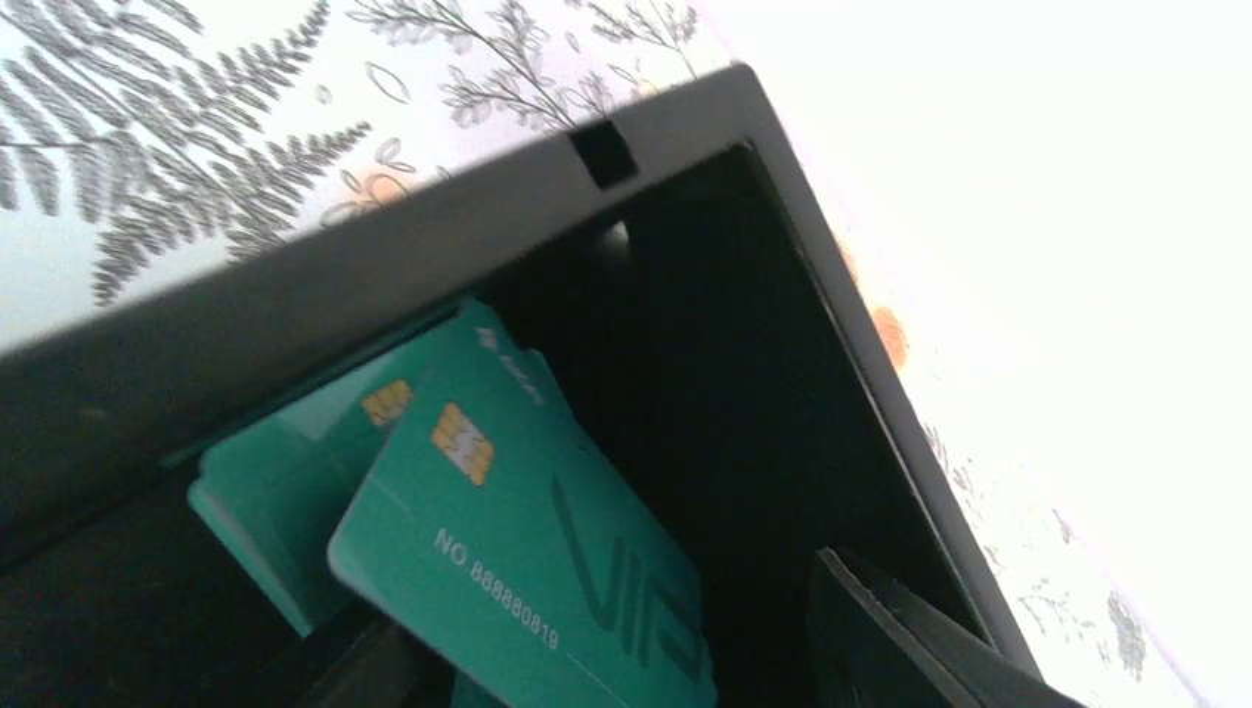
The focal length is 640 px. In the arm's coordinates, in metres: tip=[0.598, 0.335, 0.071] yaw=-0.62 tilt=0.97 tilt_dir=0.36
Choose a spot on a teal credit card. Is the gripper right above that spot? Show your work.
Teal credit card: pixel (502, 545)
Spot straight below the gripper: (596, 582)
Error right in the image ~ -0.020 m
Error up in the image ~ 0.005 m
Image right, in the arm's axes = (cos(yaw), sin(yaw)) = (cos(-0.62), sin(-0.62)) = (0.814, -0.581)
Image up, in the arm's axes = (-sin(yaw), cos(yaw)) = (0.581, 0.814)
Move = error right * image right + error up * image up = -0.020 * (0.814, -0.581) + 0.005 * (0.581, 0.814) = (-0.013, 0.016) m
Target = tip + move = (0.598, 0.335) + (-0.013, 0.016) = (0.585, 0.351) m
Distance to move = sqrt((-0.013)**2 + 0.016**2) = 0.021 m
Lined up (within 0.02 m)? 0.021 >= 0.02, so no
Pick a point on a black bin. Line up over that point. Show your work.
Black bin: pixel (693, 317)
Spot straight below the gripper: (596, 582)
Error right in the image ~ 0.007 m
Error up in the image ~ 0.043 m
Image right, in the arm's axes = (cos(yaw), sin(yaw)) = (cos(-0.62), sin(-0.62)) = (0.814, -0.581)
Image up, in the arm's axes = (-sin(yaw), cos(yaw)) = (0.581, 0.814)
Move = error right * image right + error up * image up = 0.007 * (0.814, -0.581) + 0.043 * (0.581, 0.814) = (0.031, 0.031) m
Target = tip + move = (0.598, 0.335) + (0.031, 0.031) = (0.629, 0.366) m
Distance to move = sqrt(0.031**2 + 0.031**2) = 0.044 m
Already lined up (within 0.02 m)? 0.044 >= 0.02, so no
